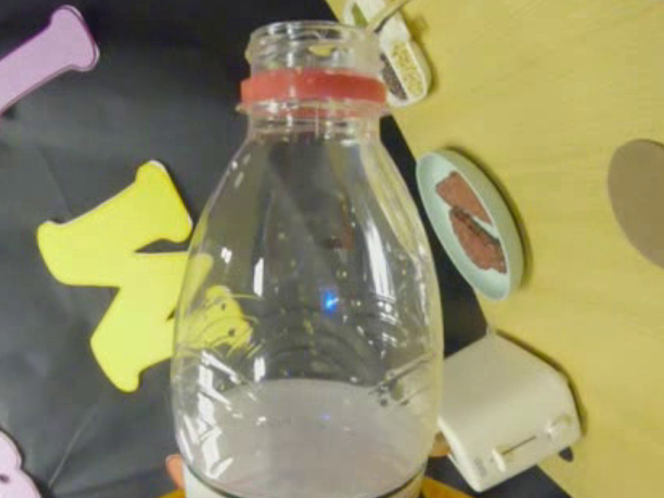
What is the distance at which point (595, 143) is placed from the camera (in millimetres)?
370

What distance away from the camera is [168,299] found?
822 mm

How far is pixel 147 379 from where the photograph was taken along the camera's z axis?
842 millimetres

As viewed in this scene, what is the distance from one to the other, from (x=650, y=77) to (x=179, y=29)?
2.427 feet

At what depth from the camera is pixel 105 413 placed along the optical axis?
85.8 cm

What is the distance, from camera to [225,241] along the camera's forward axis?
9.7 centimetres

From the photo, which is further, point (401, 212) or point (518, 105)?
point (518, 105)

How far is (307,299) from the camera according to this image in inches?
3.66

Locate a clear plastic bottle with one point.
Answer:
(304, 326)

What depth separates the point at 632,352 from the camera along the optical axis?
0.453 m

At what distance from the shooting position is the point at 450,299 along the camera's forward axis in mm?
802

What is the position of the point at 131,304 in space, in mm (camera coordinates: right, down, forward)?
(-334, 103, 828)

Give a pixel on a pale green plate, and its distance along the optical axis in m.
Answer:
[502, 278], 0.589 m

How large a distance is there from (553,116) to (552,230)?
0.508 ft

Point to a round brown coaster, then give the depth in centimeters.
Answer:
(663, 206), 32.6 centimeters

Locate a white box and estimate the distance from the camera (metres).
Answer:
(507,408), 0.521 metres

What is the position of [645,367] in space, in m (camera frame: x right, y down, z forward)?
(0.309, 0.125, 0.437)

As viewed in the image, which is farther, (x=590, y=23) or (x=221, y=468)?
(x=590, y=23)

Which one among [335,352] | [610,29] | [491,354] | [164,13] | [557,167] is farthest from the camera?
[164,13]

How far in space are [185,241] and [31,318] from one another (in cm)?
35.9

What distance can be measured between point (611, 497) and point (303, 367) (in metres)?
0.795
